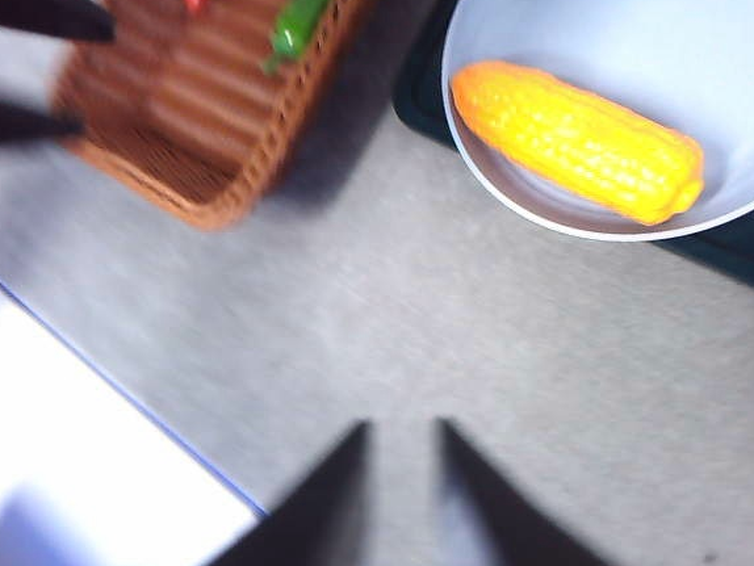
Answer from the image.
**Question:** What's the 3D distance the corn located at column 582, row 139 to the green vegetable located at column 301, row 13? Roughly is fine. Write numbers in words.
**Answer:** One hundred eighty-nine millimetres

**Question:** Depth-wise, which is further back, the green vegetable or the corn?
**Answer:** The green vegetable

**Question:** From end to end, how long is the corn? Roughly is fine. Write numbers in words.
**Answer:** One hundred thirty-seven millimetres

